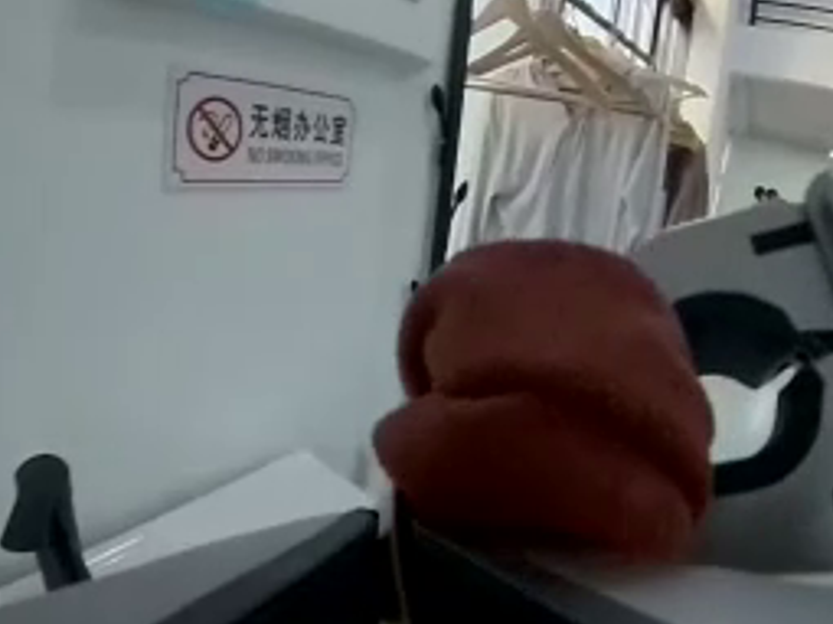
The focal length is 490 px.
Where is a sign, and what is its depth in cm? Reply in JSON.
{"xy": [259, 129], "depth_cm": 51.8}
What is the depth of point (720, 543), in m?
0.097
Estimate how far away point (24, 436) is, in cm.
39.7
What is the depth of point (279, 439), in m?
0.653
